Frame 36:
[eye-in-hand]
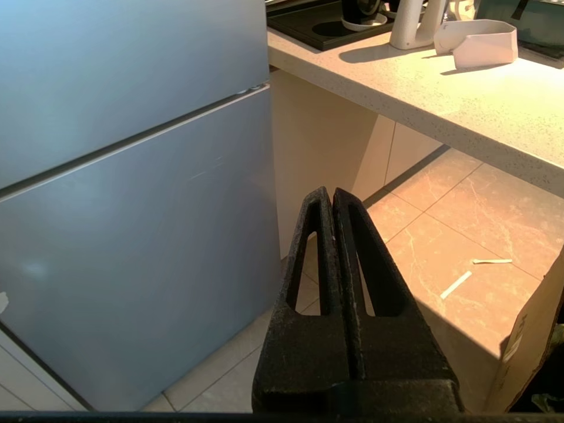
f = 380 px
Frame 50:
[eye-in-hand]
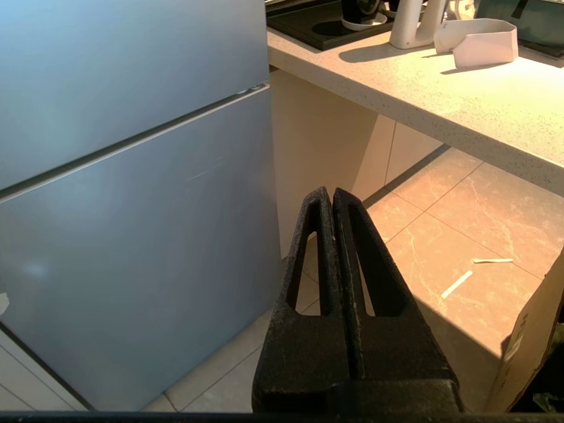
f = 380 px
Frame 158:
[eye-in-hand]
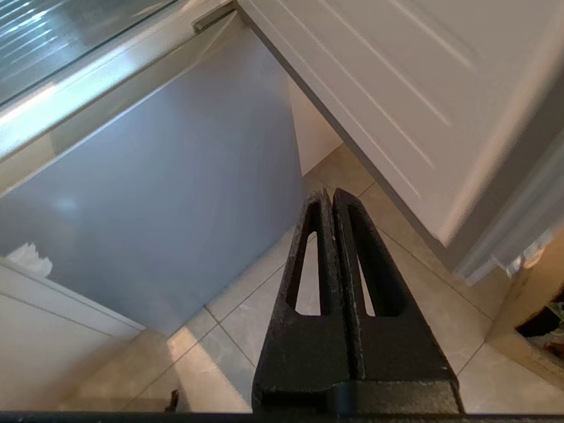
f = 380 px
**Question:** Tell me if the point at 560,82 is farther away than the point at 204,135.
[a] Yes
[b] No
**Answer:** b

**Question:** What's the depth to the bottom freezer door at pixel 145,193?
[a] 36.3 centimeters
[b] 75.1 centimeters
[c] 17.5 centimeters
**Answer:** b

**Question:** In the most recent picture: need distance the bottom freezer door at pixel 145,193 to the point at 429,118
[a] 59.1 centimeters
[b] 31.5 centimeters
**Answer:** a

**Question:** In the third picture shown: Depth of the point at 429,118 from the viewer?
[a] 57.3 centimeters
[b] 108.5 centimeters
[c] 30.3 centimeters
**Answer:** c

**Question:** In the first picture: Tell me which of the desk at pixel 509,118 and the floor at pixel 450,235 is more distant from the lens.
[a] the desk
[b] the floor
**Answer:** b

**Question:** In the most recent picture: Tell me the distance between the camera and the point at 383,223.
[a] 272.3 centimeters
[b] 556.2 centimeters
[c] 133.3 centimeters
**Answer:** c

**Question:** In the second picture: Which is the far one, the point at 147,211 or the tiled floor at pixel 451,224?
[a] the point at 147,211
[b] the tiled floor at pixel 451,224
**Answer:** b

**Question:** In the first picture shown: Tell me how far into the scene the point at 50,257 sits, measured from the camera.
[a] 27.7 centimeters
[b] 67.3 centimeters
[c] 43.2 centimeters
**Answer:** b

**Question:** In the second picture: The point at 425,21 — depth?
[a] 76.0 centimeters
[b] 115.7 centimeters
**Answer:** a

